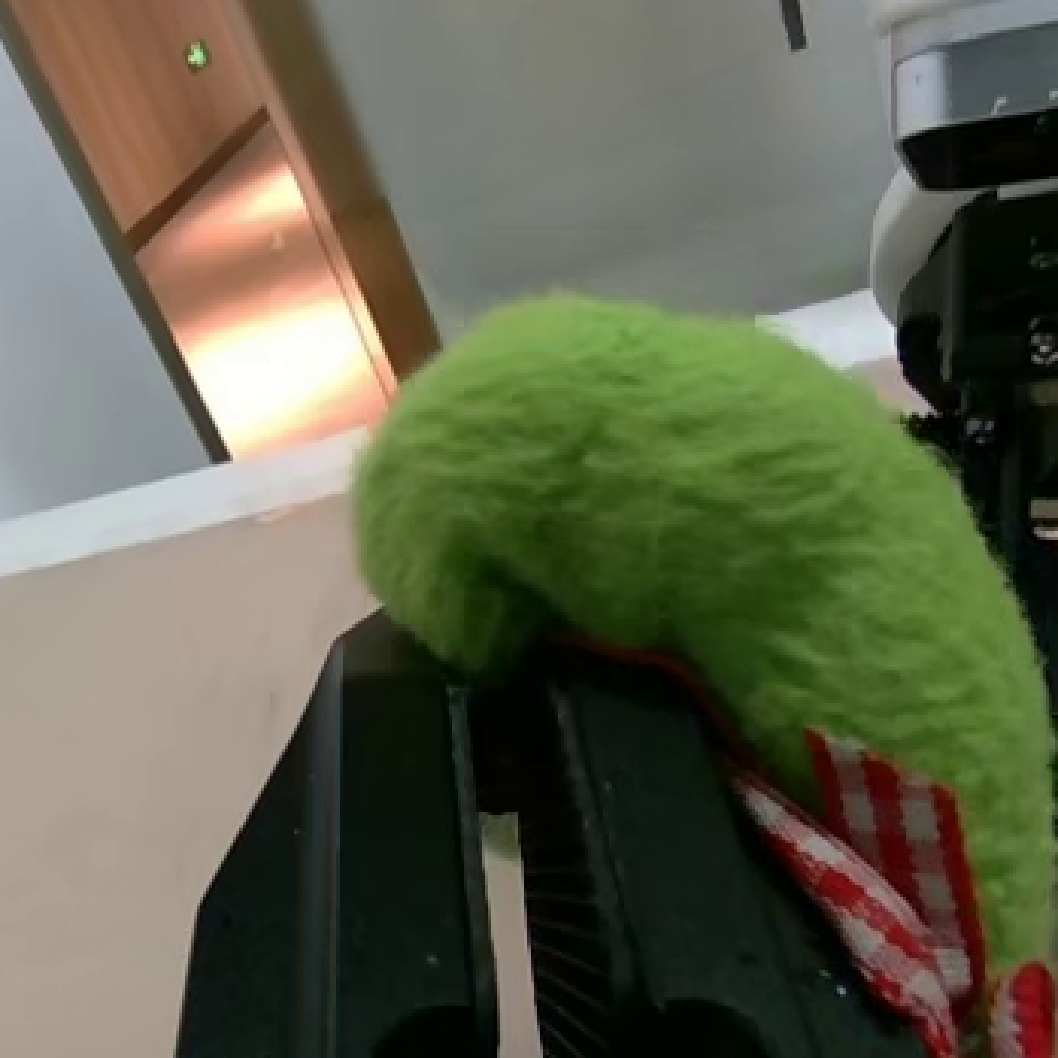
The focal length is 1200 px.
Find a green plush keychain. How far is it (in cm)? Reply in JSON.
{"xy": [626, 477], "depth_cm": 7.1}
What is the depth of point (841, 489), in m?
0.07
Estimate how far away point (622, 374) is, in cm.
7.2
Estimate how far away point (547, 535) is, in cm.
7.4
